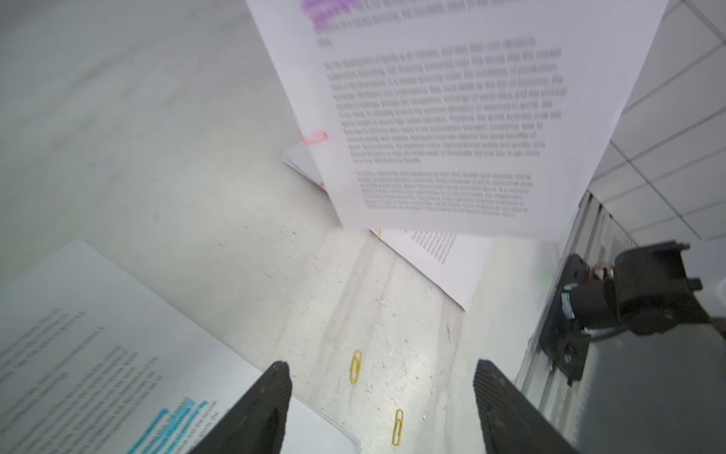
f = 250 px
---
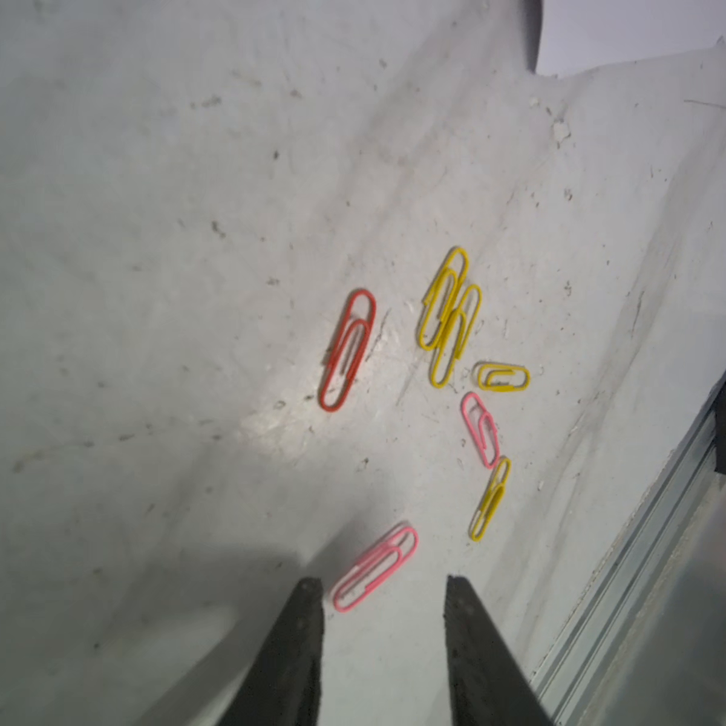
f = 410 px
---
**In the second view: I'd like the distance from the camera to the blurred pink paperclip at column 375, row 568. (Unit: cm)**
11.2 cm

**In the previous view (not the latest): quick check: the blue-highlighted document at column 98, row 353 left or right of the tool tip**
Left

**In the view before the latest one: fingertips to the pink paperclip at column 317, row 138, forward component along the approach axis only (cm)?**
14.5 cm

